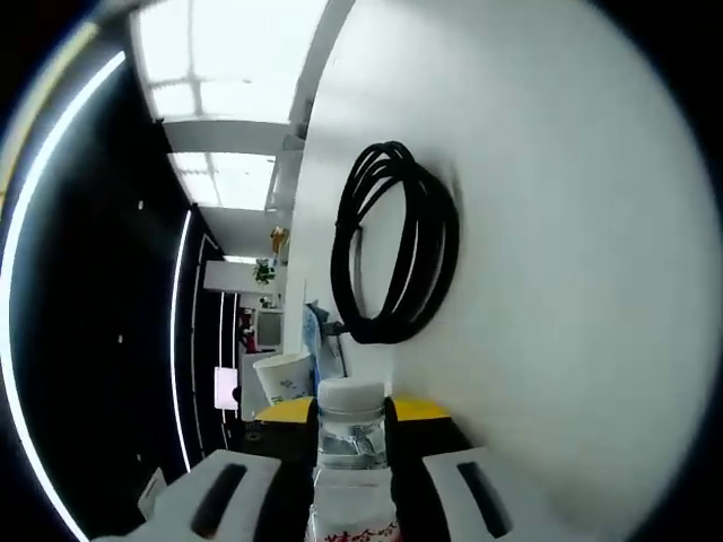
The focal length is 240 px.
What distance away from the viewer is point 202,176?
3070mm

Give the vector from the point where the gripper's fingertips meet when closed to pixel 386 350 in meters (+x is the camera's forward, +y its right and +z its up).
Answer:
(0.018, 0.021, 0.012)

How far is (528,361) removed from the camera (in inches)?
2.22

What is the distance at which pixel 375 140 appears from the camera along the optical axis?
0.595 feet

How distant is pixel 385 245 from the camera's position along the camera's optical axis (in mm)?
153

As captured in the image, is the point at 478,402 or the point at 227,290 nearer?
the point at 478,402

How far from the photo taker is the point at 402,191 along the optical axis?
135 mm

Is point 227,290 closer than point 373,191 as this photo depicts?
No

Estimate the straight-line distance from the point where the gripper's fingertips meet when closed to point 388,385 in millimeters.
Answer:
26

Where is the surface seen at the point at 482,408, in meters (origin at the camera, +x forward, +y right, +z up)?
(0.069, 0.045, -0.043)

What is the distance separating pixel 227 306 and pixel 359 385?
624.9 centimetres

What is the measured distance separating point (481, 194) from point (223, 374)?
3.811 metres

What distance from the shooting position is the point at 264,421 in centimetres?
7.6

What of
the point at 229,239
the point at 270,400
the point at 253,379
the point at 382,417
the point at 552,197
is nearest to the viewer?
the point at 552,197

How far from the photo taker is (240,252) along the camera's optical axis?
19.728 ft

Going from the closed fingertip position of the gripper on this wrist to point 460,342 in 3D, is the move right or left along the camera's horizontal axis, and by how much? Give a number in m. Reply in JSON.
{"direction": "right", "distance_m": 0.043}

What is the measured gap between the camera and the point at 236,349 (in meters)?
5.232

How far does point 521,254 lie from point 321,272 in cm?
29.3

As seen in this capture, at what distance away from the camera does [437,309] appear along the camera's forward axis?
10.2 cm

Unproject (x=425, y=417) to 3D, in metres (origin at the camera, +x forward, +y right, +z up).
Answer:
(0.082, 0.027, -0.051)

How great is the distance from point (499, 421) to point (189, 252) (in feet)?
18.476

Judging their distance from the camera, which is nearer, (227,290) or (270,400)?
(270,400)

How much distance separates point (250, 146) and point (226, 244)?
384.5 cm

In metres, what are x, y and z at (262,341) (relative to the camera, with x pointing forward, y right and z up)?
(2.467, -1.043, -0.601)

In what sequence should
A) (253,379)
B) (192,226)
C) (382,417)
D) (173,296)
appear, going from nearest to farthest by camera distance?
(382,417) → (253,379) → (173,296) → (192,226)

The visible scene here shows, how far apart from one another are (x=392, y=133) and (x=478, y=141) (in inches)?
3.75

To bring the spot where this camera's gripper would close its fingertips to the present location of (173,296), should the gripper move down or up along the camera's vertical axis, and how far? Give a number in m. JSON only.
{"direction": "down", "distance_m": 0.112}
